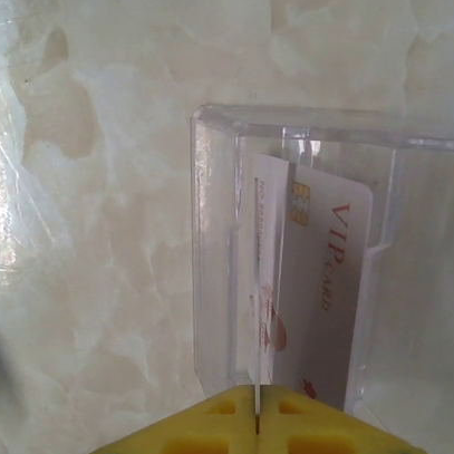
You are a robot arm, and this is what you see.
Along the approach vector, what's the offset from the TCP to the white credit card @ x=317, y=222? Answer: 0.038 meters
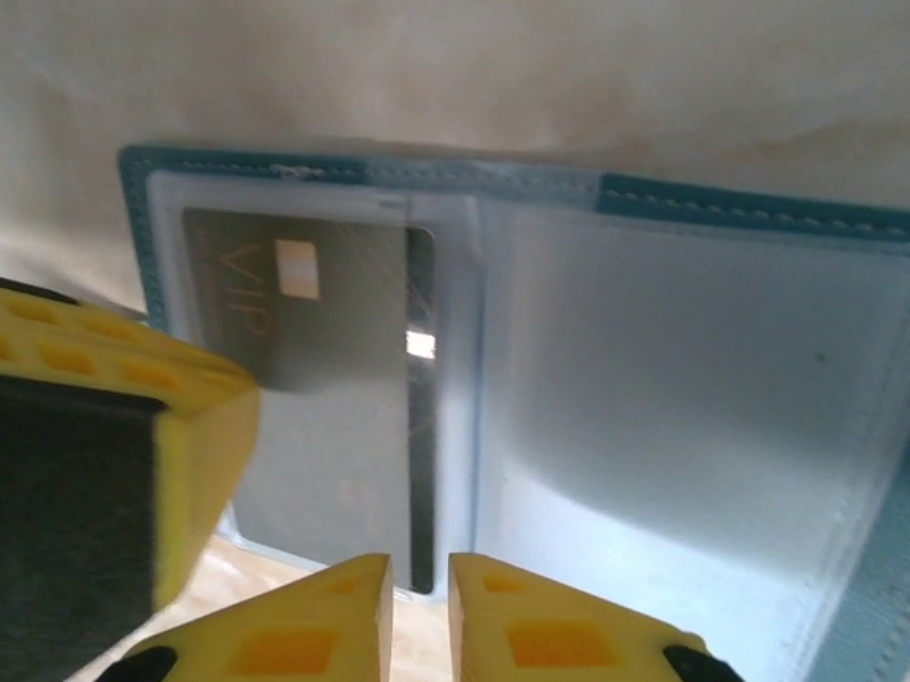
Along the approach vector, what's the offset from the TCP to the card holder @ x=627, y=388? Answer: 0.032 meters
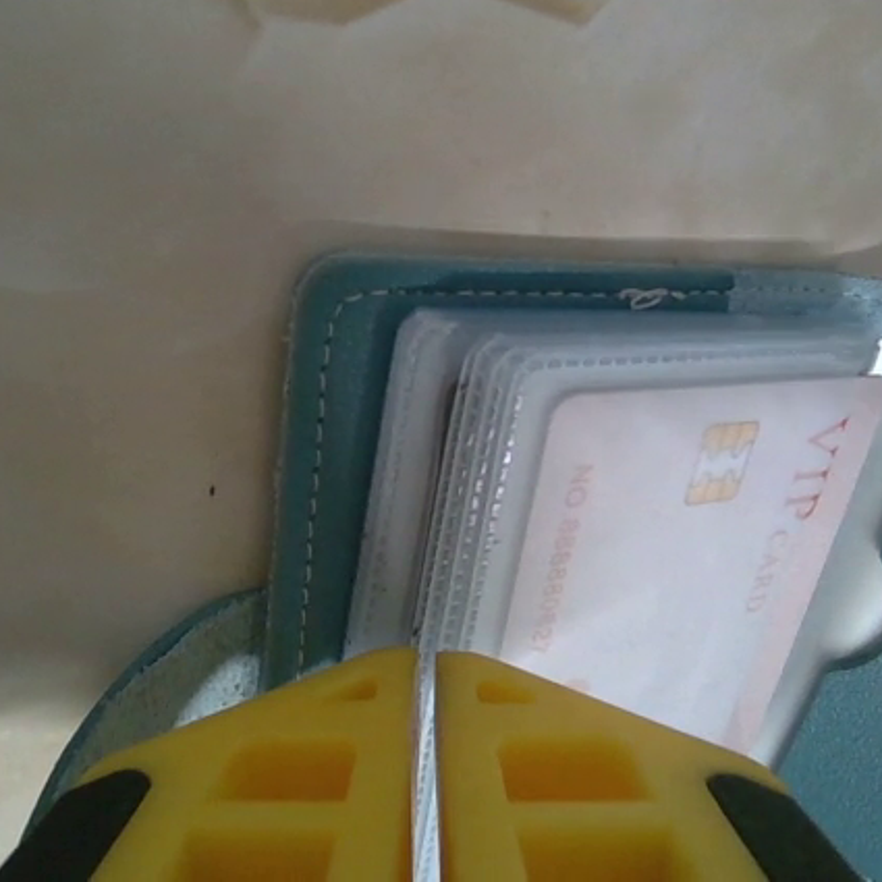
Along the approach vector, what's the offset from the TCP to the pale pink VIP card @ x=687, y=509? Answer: 0.016 meters
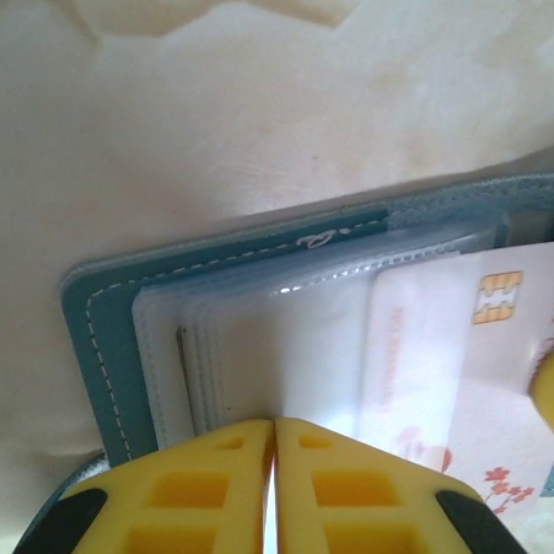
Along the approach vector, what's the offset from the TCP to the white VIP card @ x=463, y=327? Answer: 0.014 meters
